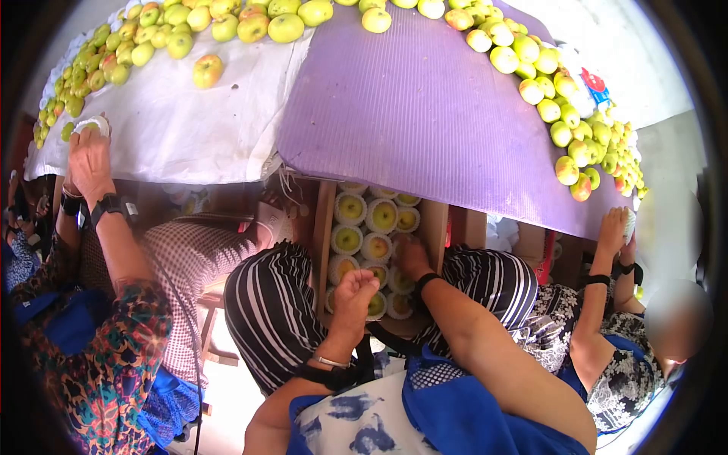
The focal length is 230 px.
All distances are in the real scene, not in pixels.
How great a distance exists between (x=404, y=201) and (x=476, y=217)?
8.11 inches

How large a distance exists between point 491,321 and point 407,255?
0.274 metres

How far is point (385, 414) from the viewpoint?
0.199 meters

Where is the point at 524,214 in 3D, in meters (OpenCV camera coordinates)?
(0.313, -0.021, 0.353)

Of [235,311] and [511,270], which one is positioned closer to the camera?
[235,311]

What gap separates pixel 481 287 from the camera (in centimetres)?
37.9

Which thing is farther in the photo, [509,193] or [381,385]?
[509,193]

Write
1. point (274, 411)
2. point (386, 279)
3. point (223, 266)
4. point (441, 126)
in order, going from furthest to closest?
point (386, 279) → point (223, 266) → point (441, 126) → point (274, 411)

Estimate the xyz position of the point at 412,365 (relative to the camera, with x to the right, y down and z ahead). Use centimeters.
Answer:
(7.7, 19.5, 27.5)

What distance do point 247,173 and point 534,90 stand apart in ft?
1.954

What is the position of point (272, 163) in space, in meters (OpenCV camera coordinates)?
(-0.112, -0.082, 0.287)

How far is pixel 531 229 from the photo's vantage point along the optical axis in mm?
613

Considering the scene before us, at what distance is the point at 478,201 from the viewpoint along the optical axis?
13.43 inches

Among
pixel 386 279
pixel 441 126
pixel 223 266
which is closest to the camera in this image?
pixel 441 126

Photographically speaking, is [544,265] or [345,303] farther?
[544,265]

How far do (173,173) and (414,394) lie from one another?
45.5cm

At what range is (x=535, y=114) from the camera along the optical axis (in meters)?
0.384

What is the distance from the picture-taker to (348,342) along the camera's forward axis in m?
0.295

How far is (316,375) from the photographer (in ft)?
0.892

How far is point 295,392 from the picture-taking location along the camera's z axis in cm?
25.1

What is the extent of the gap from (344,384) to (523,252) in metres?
0.699

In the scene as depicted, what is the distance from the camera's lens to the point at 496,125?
1.182 ft

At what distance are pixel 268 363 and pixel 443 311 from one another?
288mm
